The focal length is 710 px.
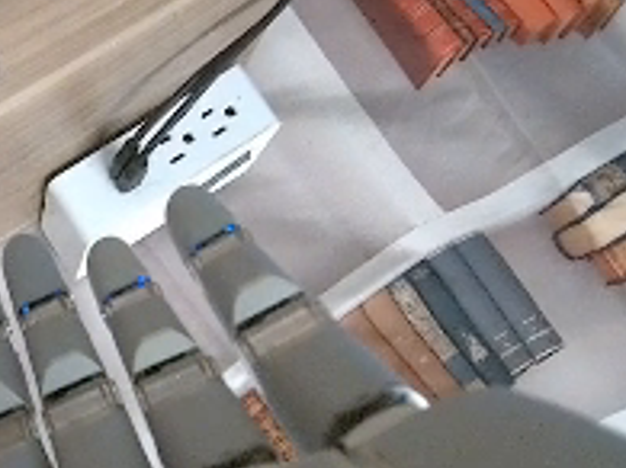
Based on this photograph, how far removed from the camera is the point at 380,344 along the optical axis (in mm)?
524

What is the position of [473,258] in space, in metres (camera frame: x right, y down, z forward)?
(0.095, 0.017, 0.556)

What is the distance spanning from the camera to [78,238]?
16.09 inches

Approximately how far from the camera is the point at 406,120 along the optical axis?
1.744 ft

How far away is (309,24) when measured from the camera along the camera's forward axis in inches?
20.46

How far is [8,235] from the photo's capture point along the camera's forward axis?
43.7 centimetres

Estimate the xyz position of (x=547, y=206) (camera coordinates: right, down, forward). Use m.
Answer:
(0.127, -0.011, 0.530)

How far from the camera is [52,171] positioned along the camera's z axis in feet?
1.307

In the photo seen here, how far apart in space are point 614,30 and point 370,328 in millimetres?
245

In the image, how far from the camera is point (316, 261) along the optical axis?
1.735 ft

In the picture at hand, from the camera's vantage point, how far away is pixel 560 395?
22.35 inches

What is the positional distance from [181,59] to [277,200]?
0.147 metres

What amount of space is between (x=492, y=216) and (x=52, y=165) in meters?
0.285

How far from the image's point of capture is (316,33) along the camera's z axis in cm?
52.1

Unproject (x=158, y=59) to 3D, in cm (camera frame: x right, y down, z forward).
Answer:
(-7.7, -8.3, 37.7)
